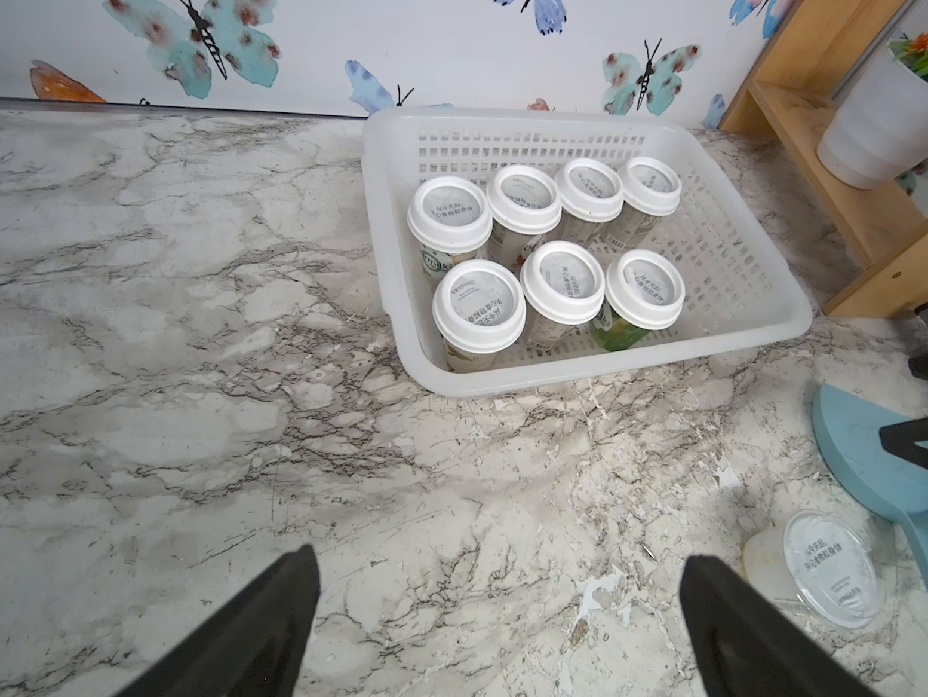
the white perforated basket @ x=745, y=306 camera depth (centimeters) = 36
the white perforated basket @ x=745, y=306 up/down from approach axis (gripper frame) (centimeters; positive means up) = -5
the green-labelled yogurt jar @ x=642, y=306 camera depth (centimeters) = 31
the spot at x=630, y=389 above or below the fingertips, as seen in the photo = above
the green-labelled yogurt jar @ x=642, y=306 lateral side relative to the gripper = right
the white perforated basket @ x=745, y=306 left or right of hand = right
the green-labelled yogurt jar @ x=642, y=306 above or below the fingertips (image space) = above
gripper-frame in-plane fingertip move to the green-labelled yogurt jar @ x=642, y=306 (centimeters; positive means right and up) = (11, -3)
